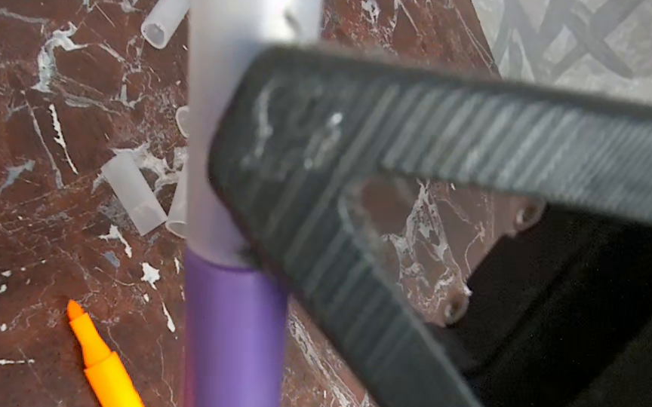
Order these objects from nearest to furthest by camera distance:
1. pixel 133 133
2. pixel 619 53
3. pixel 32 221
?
1. pixel 32 221
2. pixel 133 133
3. pixel 619 53

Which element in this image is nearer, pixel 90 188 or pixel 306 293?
pixel 306 293

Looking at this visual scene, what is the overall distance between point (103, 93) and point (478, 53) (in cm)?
46.4

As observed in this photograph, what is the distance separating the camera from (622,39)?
647 millimetres

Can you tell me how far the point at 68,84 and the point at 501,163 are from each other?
0.227 meters

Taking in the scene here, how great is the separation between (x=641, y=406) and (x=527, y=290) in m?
0.027

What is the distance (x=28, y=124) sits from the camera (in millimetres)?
207

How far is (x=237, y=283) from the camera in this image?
2.45 inches

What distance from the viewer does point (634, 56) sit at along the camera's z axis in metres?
0.646

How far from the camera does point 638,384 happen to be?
0.229ft

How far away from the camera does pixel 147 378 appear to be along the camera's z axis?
0.212m

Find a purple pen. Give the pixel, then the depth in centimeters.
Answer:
(232, 385), 6.5 centimeters

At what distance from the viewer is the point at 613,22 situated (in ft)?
2.131

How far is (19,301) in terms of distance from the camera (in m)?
0.181

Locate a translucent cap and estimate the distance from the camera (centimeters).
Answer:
[255, 15], 5.4 centimeters

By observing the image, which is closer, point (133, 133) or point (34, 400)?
point (34, 400)

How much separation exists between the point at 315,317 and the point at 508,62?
0.708 metres

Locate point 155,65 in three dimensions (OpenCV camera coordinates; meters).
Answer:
(-0.093, -0.069, 0.272)

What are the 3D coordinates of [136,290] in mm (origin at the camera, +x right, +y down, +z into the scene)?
(-89, 38, 222)
